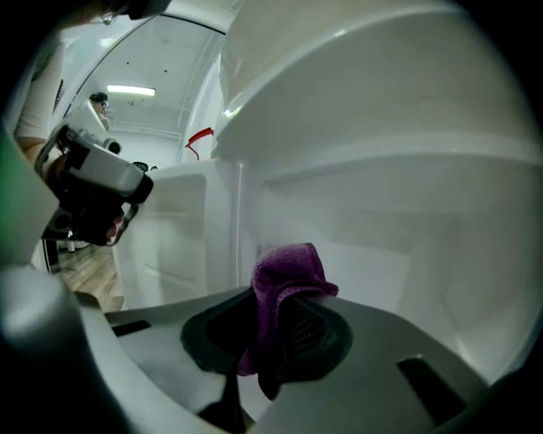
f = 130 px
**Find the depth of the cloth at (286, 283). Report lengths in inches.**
Roughly 3.4 inches from the viewpoint.

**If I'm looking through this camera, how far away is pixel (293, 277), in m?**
0.088 metres, roughly.

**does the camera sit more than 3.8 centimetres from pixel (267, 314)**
Yep.

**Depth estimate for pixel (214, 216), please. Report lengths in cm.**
Looks like 12.0 centimetres.

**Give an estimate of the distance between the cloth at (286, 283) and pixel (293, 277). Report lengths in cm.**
Around 0.7 centimetres, point to point.

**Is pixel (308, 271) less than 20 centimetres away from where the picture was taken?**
Yep.

